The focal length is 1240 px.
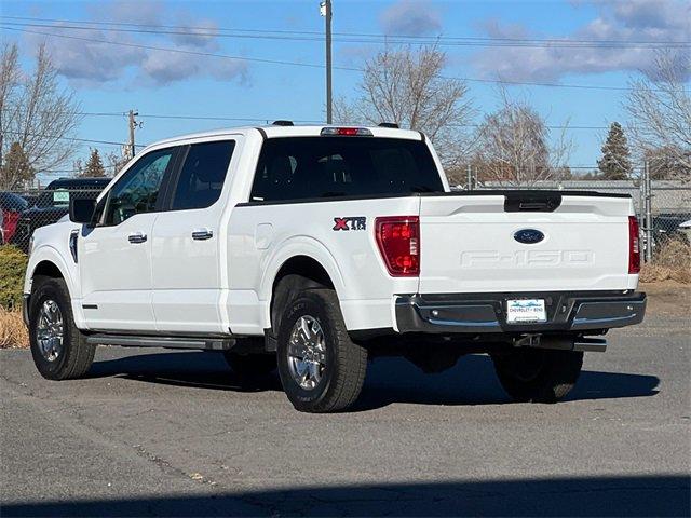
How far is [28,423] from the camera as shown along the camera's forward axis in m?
8.62

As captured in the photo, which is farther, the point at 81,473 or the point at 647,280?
the point at 647,280

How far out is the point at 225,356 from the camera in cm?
1188

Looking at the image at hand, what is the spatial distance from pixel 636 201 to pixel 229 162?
2503cm

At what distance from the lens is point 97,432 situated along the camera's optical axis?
8258 millimetres

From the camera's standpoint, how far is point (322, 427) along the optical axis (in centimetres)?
821

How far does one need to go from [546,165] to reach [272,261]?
27.0 meters

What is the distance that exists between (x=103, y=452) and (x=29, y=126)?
32.4 m

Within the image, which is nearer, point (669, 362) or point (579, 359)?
point (579, 359)

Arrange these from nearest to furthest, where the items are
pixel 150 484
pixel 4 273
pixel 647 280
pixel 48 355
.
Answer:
pixel 150 484 → pixel 48 355 → pixel 4 273 → pixel 647 280

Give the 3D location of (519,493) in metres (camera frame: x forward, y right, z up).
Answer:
(6.41, 0.90, -1.21)

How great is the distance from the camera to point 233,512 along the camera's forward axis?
19.9 feet

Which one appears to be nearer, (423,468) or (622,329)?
(423,468)

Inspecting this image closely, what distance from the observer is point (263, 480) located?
22.0 ft

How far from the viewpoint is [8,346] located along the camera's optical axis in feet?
45.3

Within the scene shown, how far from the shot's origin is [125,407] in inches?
368

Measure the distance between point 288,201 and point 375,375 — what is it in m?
2.98

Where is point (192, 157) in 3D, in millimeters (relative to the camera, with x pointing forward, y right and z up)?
(10086, -1239, 828)

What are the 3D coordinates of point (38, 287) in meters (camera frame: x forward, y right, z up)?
(11.34, -2.80, -0.26)

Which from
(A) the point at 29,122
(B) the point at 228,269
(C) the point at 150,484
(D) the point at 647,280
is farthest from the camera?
(A) the point at 29,122

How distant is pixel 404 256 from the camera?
802cm

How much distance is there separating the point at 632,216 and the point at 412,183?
2075 mm

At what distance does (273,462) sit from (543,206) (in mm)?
2667
